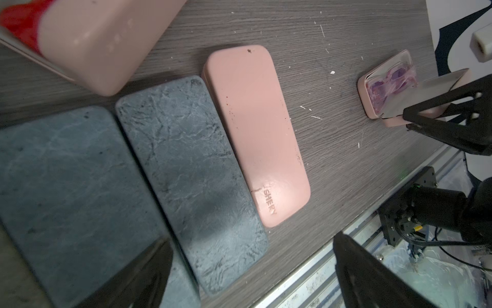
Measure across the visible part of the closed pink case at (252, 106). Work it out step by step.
Actual span ≈ 16.0 cm
Opposite edges: (228, 48), (296, 211)
Span in pixels = √((296 − 228)² + (211 − 48)²) = 177 px
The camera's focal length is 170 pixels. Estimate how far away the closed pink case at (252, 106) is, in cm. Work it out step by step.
Distance from the camera = focal length × actual span / span in pixels = 170 × 16.0 / 177 = 15.4 cm
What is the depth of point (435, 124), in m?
0.206
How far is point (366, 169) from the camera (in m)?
0.284
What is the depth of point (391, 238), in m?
0.290
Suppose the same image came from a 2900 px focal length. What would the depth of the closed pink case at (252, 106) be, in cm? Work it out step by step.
Distance from the camera = focal length × actual span / span in pixels = 2900 × 16.0 / 177 = 262.1 cm
